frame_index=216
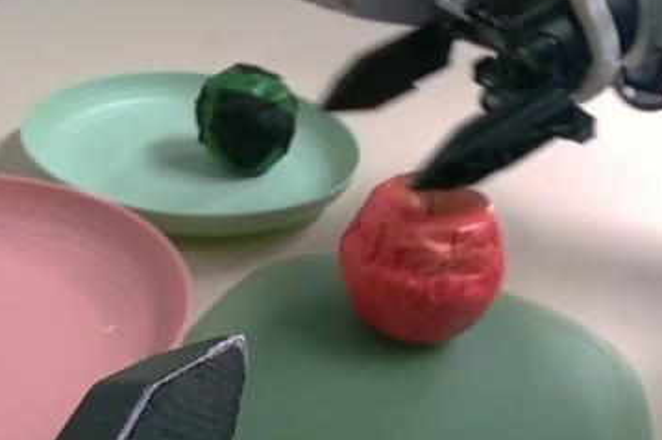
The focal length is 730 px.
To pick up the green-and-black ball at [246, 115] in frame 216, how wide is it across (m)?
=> It measures about 0.059m.
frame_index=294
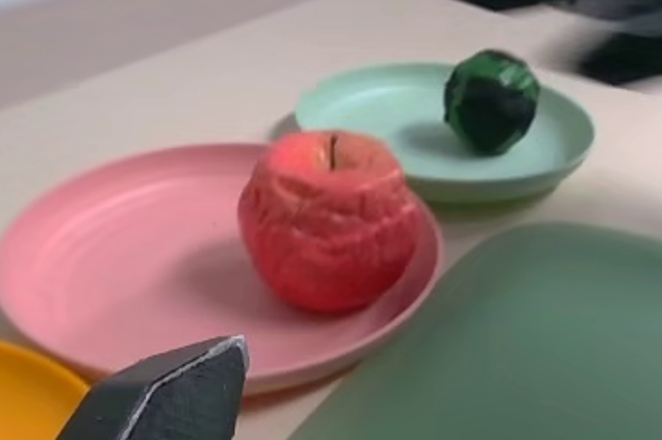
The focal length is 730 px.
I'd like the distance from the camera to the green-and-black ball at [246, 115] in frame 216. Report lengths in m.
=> 0.411m.
